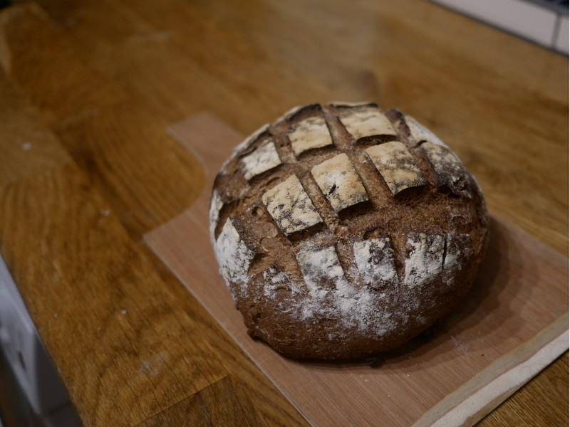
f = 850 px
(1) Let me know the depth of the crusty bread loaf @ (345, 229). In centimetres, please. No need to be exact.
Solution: about 64 cm
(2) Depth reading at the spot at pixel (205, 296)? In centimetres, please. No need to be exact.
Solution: about 74 cm
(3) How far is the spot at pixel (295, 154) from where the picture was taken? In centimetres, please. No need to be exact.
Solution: about 69 cm
